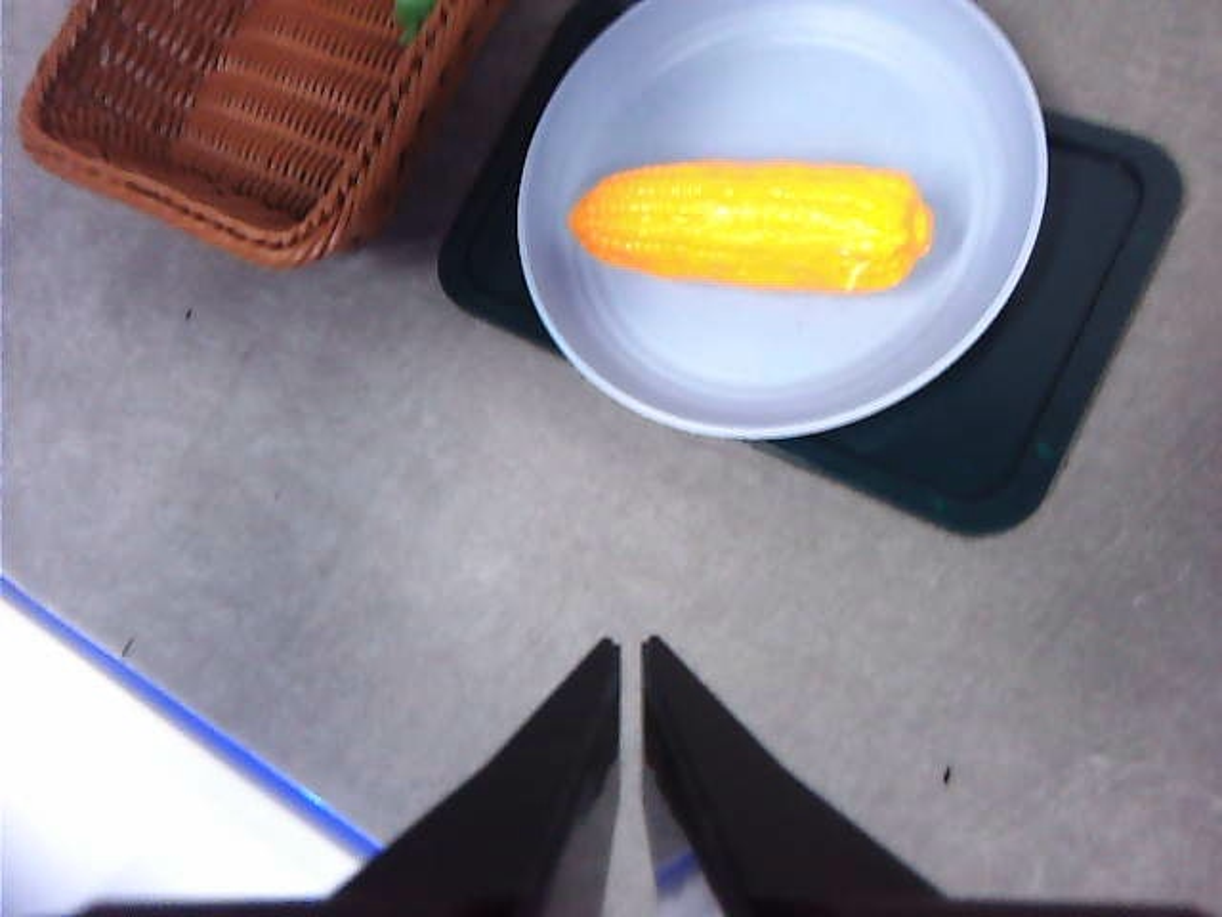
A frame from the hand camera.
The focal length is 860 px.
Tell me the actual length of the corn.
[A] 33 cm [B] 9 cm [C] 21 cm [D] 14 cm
D
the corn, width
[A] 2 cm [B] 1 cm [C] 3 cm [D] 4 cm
D
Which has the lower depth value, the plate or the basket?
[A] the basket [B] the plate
B
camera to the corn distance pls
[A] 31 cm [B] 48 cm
A
